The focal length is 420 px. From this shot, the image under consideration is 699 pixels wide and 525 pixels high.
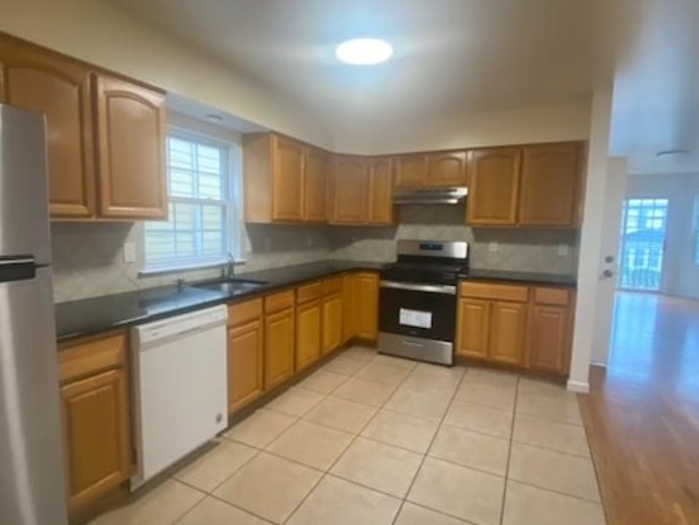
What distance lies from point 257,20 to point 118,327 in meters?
1.78

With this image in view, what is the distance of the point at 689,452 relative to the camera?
274cm

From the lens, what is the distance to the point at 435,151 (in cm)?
432

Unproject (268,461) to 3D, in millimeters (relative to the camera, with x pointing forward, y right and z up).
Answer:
(2394, -483, -1162)

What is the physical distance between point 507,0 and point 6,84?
232 cm

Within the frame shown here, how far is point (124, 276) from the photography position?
99.2 inches

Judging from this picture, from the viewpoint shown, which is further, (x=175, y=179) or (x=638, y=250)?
(x=638, y=250)

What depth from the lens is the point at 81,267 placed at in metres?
2.26

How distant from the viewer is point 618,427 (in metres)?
3.02

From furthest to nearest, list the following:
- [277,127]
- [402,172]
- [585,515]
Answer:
1. [402,172]
2. [277,127]
3. [585,515]

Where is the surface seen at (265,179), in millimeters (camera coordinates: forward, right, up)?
(3565, -738, 708)

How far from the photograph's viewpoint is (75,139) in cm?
195

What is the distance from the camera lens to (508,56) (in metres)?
2.81

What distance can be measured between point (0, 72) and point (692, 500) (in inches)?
151

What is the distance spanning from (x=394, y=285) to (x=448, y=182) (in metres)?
1.15

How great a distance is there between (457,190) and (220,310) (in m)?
2.69

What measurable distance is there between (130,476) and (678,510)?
2.72 m

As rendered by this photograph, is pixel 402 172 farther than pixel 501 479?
Yes

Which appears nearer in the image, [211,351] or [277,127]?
[211,351]

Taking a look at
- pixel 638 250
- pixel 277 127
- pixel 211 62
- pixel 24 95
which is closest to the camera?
pixel 24 95

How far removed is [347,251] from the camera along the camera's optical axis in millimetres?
5124

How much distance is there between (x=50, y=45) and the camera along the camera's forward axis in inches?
72.3

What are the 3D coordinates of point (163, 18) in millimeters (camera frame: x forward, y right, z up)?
(2248, -1030, 1333)
